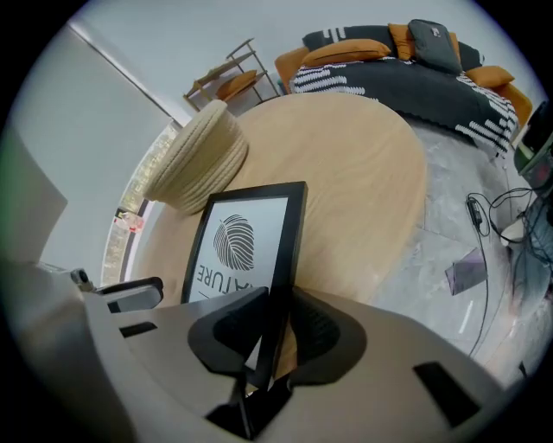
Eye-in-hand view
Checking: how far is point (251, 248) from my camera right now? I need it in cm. 12.9 cm.
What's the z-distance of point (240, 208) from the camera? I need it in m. About 0.148 m from the camera.
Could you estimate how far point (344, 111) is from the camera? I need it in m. Close to 0.168 m.
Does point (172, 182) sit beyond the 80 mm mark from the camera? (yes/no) yes
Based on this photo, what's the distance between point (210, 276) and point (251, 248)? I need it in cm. I get 6.4 cm.
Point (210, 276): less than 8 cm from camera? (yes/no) no
